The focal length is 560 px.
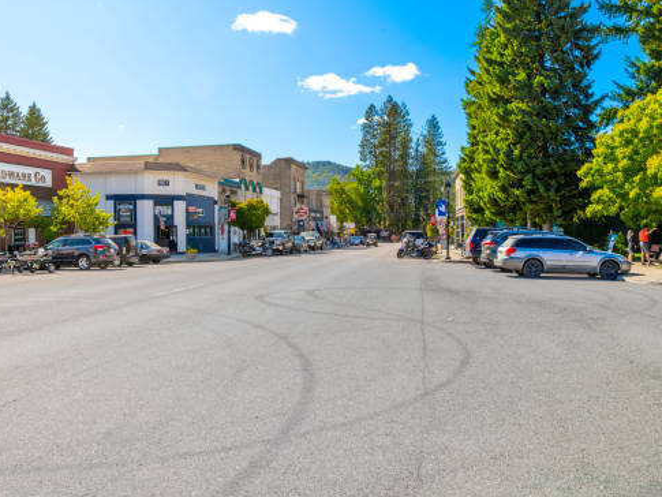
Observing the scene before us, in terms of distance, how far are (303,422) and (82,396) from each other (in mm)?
2202

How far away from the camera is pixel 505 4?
33790 millimetres

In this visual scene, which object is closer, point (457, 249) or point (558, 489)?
point (558, 489)

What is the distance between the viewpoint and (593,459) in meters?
3.85

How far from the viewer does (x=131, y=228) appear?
47.5m

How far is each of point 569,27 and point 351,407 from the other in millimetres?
33564

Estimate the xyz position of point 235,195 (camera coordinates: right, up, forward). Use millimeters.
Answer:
(-11274, 6197, 65635)

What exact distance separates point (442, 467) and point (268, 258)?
3826 centimetres

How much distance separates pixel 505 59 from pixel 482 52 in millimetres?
3902

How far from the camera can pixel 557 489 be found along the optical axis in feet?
11.1

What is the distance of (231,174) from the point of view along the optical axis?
68.6 m

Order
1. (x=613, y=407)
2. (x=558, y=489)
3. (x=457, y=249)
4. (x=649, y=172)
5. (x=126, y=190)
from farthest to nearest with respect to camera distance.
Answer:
(x=457, y=249)
(x=126, y=190)
(x=649, y=172)
(x=613, y=407)
(x=558, y=489)

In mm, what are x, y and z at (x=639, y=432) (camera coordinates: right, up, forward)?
(2370, -1411, 4399)

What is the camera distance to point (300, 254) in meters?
51.2

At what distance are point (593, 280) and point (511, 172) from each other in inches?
616

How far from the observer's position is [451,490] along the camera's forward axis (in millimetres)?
3356

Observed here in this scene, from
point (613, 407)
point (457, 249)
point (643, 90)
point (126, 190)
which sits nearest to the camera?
point (613, 407)

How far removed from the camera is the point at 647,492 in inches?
133

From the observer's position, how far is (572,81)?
32.6m

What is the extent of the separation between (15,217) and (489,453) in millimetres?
32888

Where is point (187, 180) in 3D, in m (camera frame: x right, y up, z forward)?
(-13.14, 6.19, 50.89)

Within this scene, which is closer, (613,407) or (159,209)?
(613,407)

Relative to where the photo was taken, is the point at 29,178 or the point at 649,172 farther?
the point at 29,178
